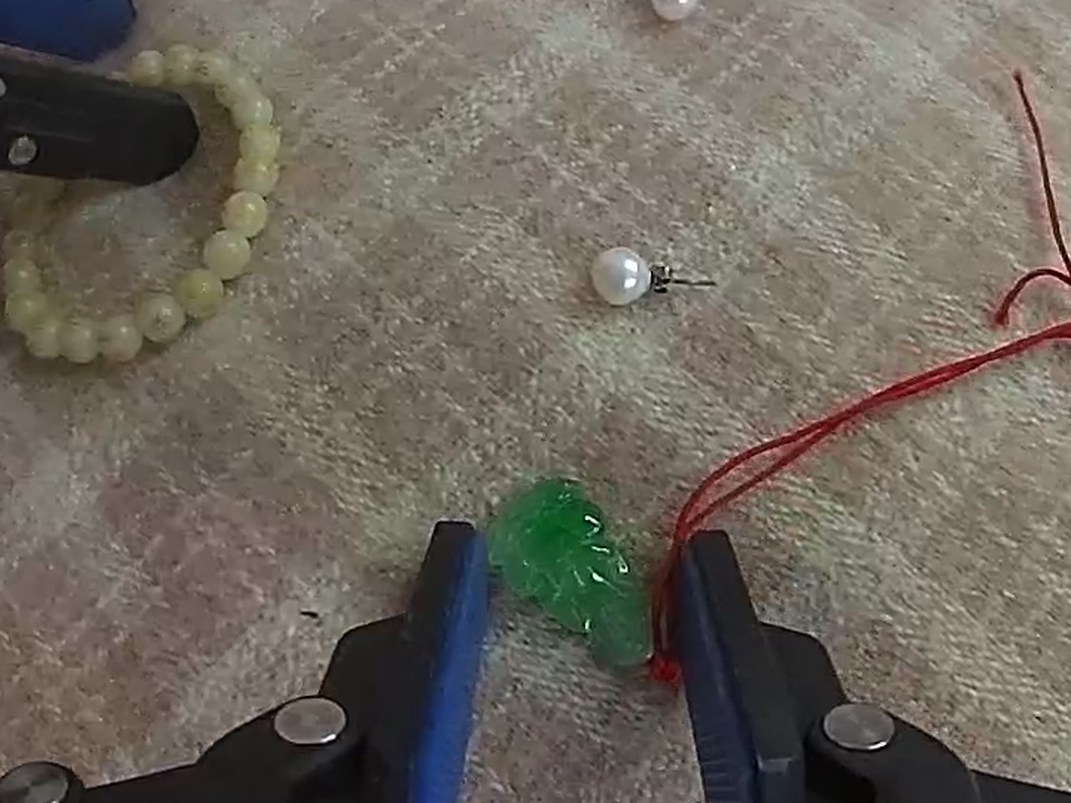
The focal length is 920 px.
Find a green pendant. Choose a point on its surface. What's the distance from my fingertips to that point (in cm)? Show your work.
Where the fingertips would meet: at (573, 563), depth ≈ 12.9 cm
Green pendant: at (545, 543), depth ≈ 12.2 cm
Forward = object depth − fingertip depth = 12.2 − 12.9 = -0.7 cm
Right of the fingertips ≈ -0.4 cm
Down from the fingertips ≈ -0.5 cm
Total distance = √(forward² + right² + down²) = √((-0.7)² + (-0.4)² + (-0.5)²) = 0.9 cm
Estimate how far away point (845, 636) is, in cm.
11.7
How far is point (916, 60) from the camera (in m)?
0.160
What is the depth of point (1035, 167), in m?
0.150
